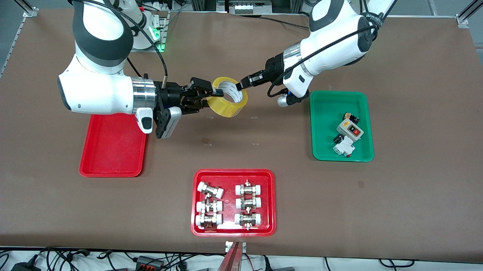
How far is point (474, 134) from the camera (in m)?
1.118
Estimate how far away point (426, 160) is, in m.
1.078
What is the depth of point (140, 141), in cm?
110.0
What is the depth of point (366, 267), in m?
0.947
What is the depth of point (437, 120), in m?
1.143
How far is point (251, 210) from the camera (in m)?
0.982
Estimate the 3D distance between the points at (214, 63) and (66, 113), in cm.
73.2
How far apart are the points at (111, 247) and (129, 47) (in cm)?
83.2
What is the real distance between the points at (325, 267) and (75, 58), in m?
1.044
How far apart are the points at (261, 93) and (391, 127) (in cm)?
61.7
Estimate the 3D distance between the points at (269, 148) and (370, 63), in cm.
69.0
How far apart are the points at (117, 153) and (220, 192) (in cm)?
49.9
